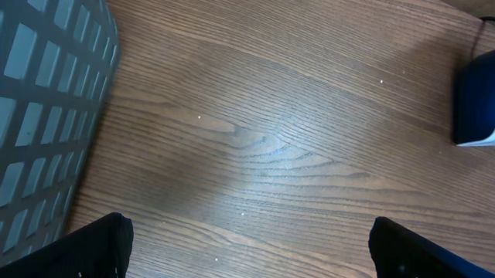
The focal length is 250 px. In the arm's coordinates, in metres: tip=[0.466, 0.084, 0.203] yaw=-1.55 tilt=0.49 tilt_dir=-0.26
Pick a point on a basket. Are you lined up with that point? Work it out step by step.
Basket: pixel (46, 116)
Spot straight below the gripper: (221, 170)
Gap right in the picture ≈ -0.119 m
Gap up in the picture ≈ 0.048 m
Picture right, in the arm's axes = (cos(yaw), sin(yaw)) = (cos(-1.55), sin(-1.55)) = (0.021, -1.000)
Picture up, in the arm's axes = (-sin(yaw), cos(yaw)) = (1.000, 0.021)
Move = gap right × picture right + gap up × picture up = -0.119 × (0.021, -1.000) + 0.048 × (1.000, 0.021) = (0.046, 0.120) m
Target = tip + move = (0.466, 0.084) + (0.046, 0.120) = (0.512, 0.204) m
Distance to move = √(0.046² + 0.120²) = 0.129 m
Lined up (within 0.02 m)? 0.129 ≥ 0.02, so no
